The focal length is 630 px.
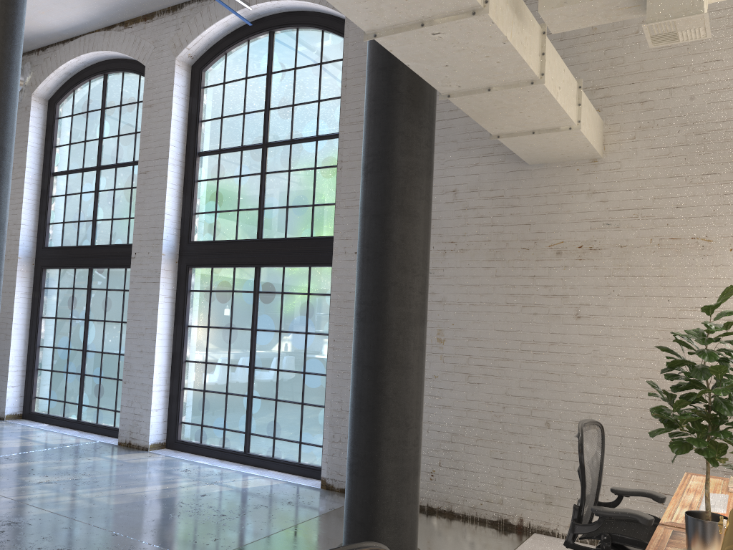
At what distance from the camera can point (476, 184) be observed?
18.3 feet

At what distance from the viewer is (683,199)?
15.5 ft

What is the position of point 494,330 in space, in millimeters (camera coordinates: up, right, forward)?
(-387, 1089, 5381)

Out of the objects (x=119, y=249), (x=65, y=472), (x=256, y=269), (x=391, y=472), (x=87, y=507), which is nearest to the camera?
(x=391, y=472)

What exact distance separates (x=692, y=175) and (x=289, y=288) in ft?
13.3

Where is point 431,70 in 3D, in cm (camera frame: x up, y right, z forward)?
(118, 36, 348)

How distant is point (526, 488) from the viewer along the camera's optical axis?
16.9 ft

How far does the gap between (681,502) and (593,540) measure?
5.66 ft

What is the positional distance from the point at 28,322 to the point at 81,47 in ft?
13.1

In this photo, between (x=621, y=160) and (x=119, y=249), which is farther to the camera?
(x=119, y=249)

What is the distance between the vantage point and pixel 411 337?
4357 millimetres

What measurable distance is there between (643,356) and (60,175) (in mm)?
8294

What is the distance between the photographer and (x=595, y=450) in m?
3.78

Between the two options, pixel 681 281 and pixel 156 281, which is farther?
pixel 156 281

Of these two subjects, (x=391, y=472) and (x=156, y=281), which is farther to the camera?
(x=156, y=281)

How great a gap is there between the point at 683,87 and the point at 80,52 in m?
7.69

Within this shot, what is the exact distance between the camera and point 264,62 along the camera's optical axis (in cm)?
742

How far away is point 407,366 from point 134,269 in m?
4.76

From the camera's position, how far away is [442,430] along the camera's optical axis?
18.2 ft

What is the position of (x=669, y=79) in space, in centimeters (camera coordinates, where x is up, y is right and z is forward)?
(156, 230, 483)

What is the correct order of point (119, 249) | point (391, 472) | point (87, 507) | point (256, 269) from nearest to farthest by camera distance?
point (391, 472)
point (87, 507)
point (256, 269)
point (119, 249)

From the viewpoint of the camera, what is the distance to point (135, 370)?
7.68m

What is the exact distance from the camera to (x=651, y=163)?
4.84 metres
